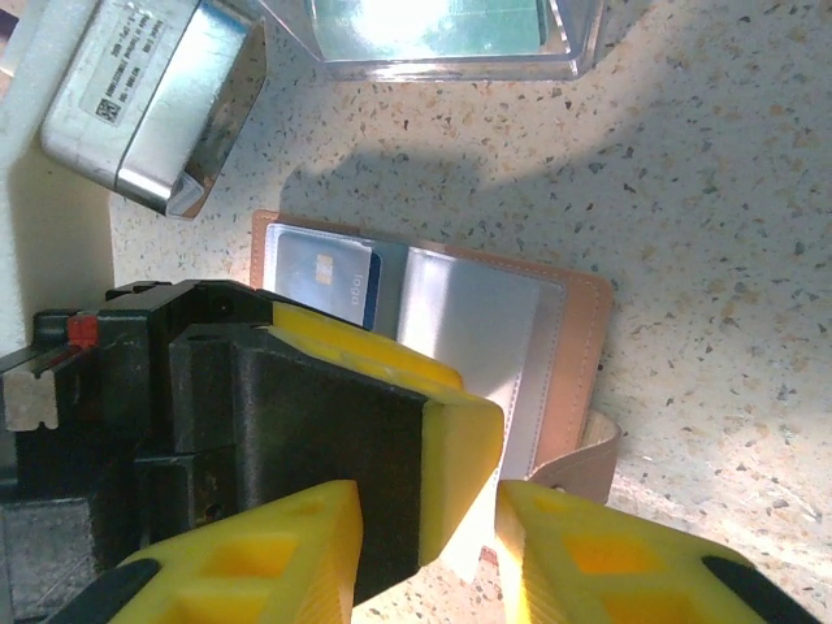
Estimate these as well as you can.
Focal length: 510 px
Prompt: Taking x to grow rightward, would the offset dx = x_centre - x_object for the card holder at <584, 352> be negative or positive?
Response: negative

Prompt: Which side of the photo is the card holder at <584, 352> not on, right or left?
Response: left

